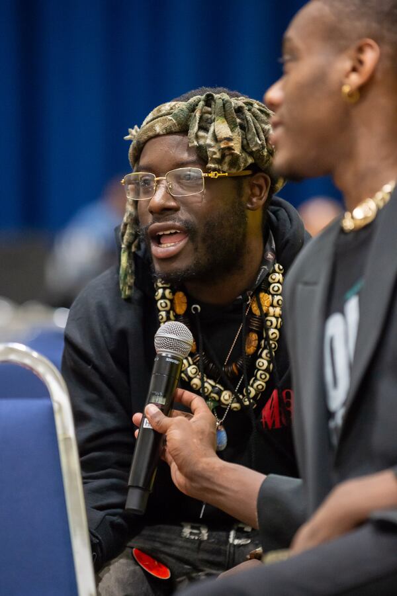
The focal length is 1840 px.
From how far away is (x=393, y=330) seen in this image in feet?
8.86

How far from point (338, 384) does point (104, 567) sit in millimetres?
1757

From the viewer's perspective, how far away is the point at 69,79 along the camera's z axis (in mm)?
15930

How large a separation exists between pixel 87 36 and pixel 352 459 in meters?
13.1

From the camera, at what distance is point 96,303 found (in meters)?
5.05

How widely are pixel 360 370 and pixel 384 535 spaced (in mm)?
296

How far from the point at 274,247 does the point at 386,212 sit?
220cm

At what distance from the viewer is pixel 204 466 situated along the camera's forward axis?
155 inches

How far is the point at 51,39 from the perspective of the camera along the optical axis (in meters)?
15.7

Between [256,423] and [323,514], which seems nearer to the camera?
[323,514]

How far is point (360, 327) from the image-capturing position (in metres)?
2.77

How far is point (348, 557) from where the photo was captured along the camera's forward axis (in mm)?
2498

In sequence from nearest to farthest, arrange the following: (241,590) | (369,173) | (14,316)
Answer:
(241,590), (369,173), (14,316)

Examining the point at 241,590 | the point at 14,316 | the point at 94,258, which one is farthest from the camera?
the point at 94,258

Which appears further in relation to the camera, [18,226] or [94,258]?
[18,226]

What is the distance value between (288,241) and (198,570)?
0.95m

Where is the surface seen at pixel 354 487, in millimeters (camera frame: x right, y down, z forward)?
(220, 269, 2604)

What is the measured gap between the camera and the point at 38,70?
15.9 metres

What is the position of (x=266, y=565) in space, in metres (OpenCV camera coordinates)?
(0.10, 0.38, 2.59)

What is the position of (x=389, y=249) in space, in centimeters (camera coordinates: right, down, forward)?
(29, -7, 279)

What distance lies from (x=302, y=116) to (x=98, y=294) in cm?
206

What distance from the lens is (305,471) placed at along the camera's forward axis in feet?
9.84
